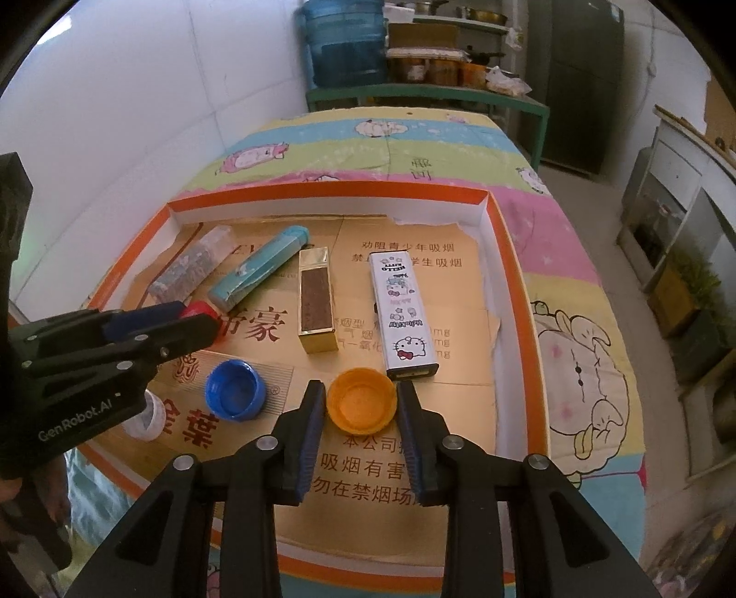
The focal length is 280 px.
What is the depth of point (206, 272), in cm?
18.2
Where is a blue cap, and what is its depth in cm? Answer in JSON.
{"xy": [233, 387], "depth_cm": 12.9}
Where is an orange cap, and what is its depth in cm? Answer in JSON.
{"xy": [361, 397], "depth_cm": 11.8}
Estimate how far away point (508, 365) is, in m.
0.128
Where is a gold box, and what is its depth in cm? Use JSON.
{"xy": [315, 314], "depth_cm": 13.5}
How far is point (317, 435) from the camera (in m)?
0.096
